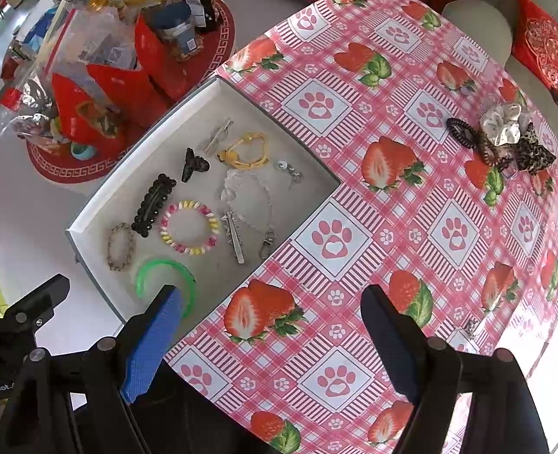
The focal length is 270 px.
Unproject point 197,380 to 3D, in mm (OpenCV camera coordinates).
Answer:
(-98, 189, 279)

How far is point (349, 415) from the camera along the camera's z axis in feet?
0.89

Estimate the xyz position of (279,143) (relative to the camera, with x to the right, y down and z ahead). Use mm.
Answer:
(1, -99, 307)

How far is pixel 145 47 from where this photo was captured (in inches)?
15.12

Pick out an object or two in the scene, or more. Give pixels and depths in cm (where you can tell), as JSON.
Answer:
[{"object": "shallow white tray", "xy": [156, 139], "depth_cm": 30.2}, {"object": "red cushion", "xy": [551, 48]}, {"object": "strawberry tablecloth", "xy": [407, 204], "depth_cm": 30.6}, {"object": "green bangle", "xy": [165, 270]}, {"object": "pink-yellow bead bracelet", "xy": [189, 228]}]

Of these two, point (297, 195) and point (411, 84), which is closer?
point (297, 195)

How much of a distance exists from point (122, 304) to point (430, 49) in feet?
2.04

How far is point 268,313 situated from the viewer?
292mm

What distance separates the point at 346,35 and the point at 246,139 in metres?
0.26

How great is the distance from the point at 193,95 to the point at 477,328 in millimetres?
495

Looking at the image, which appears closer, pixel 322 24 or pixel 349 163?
pixel 349 163

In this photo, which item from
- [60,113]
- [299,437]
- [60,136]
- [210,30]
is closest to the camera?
[299,437]

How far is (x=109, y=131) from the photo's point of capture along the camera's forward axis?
1.526 ft

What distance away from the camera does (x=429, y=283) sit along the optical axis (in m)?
0.29

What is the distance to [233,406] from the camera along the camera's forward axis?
27.4cm

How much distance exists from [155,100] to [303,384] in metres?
0.54

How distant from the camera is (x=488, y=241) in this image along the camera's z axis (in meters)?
0.30

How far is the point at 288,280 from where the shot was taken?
296mm
